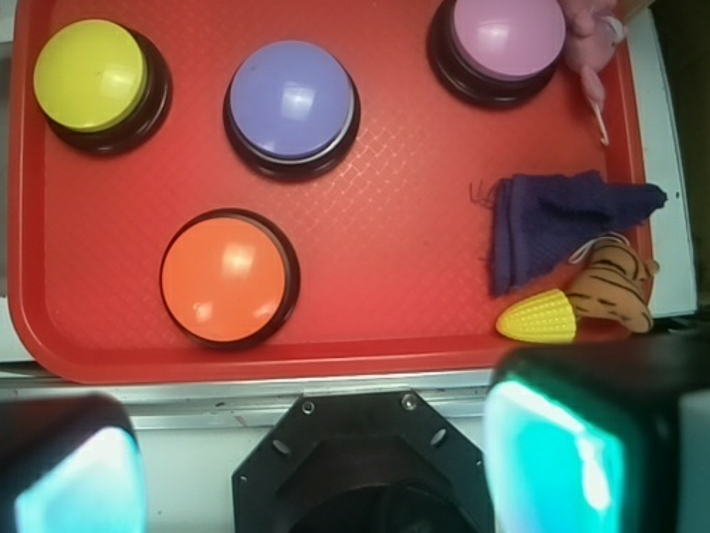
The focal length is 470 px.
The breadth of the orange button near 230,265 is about 76 millimeters.
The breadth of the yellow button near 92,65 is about 69 millimeters.
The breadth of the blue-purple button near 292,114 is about 76 millimeters.
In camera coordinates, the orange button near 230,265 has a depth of 261 millimeters.
